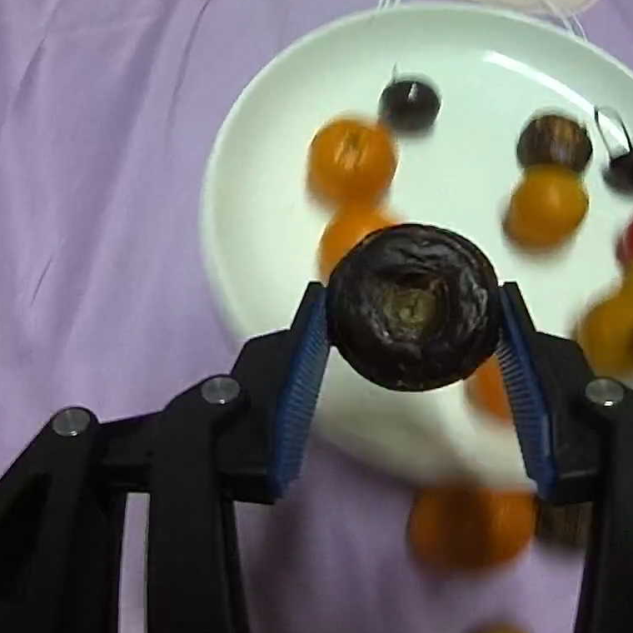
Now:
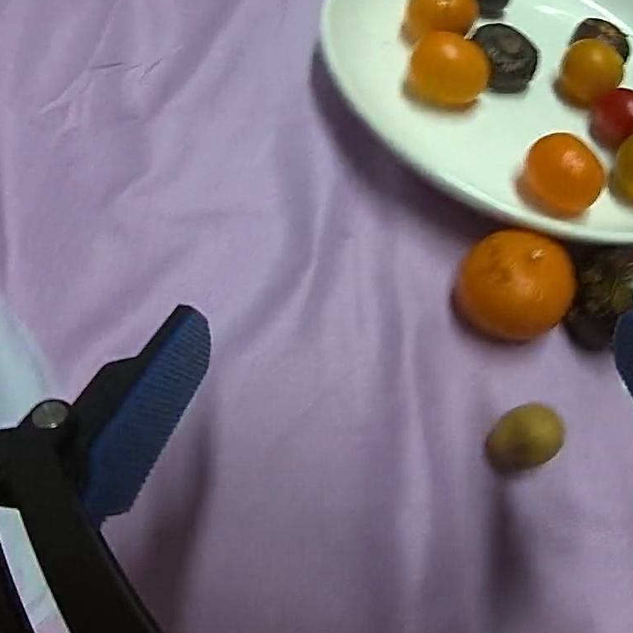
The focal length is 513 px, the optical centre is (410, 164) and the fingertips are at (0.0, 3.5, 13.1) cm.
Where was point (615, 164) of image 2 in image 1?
[580, 335]
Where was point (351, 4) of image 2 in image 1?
[241, 168]
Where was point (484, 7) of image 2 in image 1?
[408, 126]
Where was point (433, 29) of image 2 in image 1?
[345, 196]
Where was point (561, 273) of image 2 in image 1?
[521, 514]
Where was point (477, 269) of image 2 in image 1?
[427, 524]
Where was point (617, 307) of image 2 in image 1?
[581, 539]
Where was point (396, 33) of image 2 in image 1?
[301, 189]
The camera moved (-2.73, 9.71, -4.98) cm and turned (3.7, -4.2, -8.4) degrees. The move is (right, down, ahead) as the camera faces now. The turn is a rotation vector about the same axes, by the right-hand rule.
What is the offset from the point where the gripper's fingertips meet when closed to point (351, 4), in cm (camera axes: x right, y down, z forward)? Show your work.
Same point in image 1: (241, 168)
Lens distortion: small
Corrected for the turn = (241, 168) rotated by (-3.7, 4.2, 8.4) degrees = (280, 179)
Parallax in y = 179 - 4 = 175 px
Pixels from centre = 179 - 164 = 15 px
Depth = (focal length × move down - pixels from centre × move ahead) / parallax = (513 × 9.71 - 15 × (-4.98)) / 175 = (4981.23 - (-74.7)) / 175 = 5055.93 / 175 = 28.9 cm
Right of the camera ≈ -3.4 cm
Down from the camera ≈ -9.4 cm
From the fingertips = (right, down, depth) - fingertips = (-3.4, -9.4, 28.9) - (0.0, 3.5, 13.1) = (-3.4, -12.9, 15.8) cm
Between the fingers? no
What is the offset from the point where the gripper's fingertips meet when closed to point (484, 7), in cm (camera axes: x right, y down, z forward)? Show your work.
Same point in image 1: (408, 126)
Lens distortion: small
Corrected for the turn = (408, 126) rotated by (-3.7, 4.2, 8.4) degrees = (449, 162)
Parallax in y = 162 - 7 = 155 px
Pixels from centre = 162 - 164 = -2 px
Depth = (focal length × move down - pixels from centre × move ahead) / parallax = (513 × 9.71 - (-2) × (-4.98)) / 155 = (4981.23 - 9.96) / 155 = 4971.27 / 155 = 32.1 cm
Right of the camera ≈ 4.8 cm
Down from the camera ≈ -10.2 cm
From the fingertips = (right, down, depth) - fingertips = (4.8, -10.2, 32.1) - (0.0, 3.5, 13.1) = (4.8, -13.7, 19.0) cm
Between the fingers? no
